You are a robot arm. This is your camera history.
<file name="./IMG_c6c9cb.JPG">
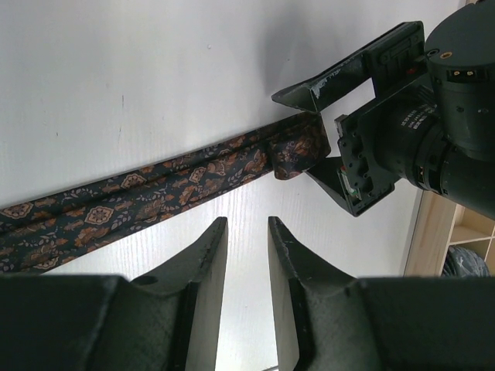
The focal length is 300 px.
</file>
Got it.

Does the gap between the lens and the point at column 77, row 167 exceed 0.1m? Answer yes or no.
yes

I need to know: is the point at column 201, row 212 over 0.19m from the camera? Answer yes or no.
yes

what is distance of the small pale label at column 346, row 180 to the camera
0.243m

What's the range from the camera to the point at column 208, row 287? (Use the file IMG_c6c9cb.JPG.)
0.087m

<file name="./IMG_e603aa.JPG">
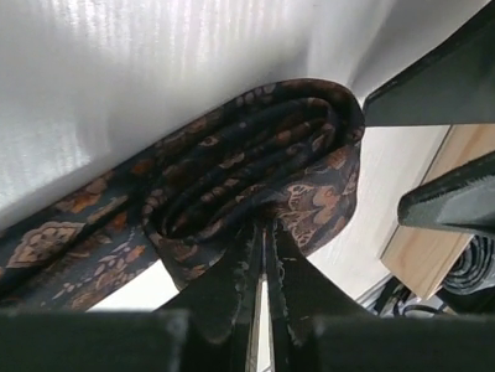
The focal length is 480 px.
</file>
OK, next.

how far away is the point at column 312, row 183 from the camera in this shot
0.139m

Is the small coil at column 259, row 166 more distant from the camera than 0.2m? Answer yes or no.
no

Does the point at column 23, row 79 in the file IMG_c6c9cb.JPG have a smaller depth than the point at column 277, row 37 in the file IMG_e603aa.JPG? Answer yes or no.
no

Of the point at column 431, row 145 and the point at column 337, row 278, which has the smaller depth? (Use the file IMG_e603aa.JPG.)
the point at column 431, row 145

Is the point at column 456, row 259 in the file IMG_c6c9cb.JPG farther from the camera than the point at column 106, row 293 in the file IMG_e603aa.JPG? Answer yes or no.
yes

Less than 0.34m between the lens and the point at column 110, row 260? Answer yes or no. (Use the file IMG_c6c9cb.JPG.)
yes

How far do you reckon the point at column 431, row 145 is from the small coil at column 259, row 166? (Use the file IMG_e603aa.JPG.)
0.213m

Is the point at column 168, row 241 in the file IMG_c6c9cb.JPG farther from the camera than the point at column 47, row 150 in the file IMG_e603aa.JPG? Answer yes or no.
yes

